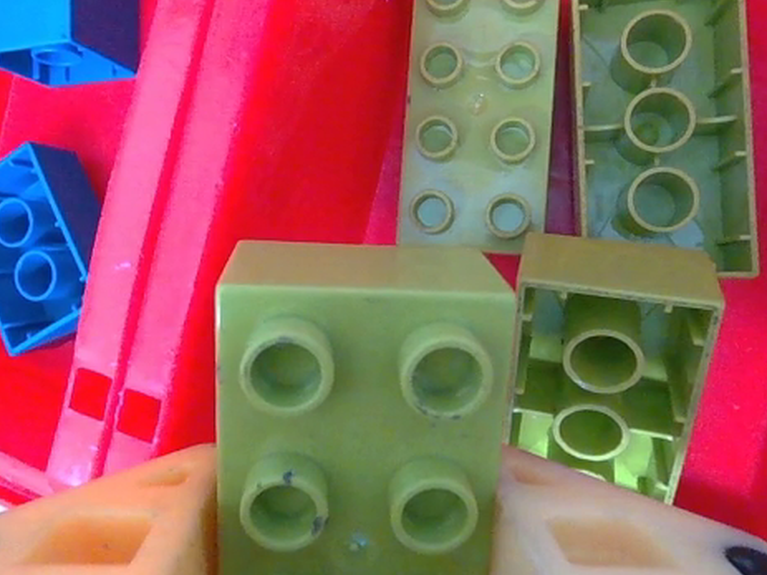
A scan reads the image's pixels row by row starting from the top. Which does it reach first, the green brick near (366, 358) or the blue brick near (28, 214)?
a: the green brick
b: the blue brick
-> b: the blue brick
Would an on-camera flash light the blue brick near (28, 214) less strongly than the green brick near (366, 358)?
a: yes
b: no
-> a: yes
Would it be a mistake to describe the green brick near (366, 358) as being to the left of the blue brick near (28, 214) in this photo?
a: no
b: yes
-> b: yes
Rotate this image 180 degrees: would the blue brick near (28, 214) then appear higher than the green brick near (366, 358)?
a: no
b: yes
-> a: no
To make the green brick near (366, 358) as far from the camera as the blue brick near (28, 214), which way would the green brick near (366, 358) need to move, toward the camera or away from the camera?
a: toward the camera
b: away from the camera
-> b: away from the camera
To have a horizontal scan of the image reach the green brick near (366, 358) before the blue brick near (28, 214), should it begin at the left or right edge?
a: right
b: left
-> a: right
